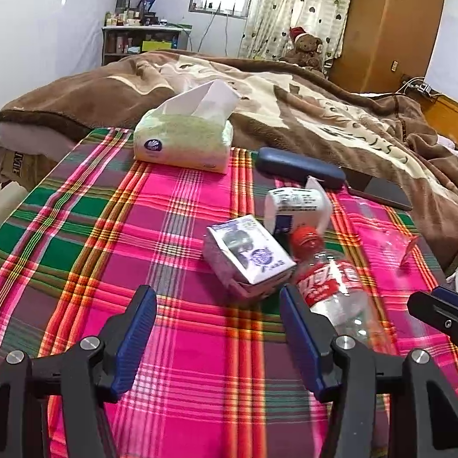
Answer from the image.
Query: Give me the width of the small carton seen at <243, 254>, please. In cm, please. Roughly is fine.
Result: 7 centimetres
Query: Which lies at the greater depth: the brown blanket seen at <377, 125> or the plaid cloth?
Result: the brown blanket
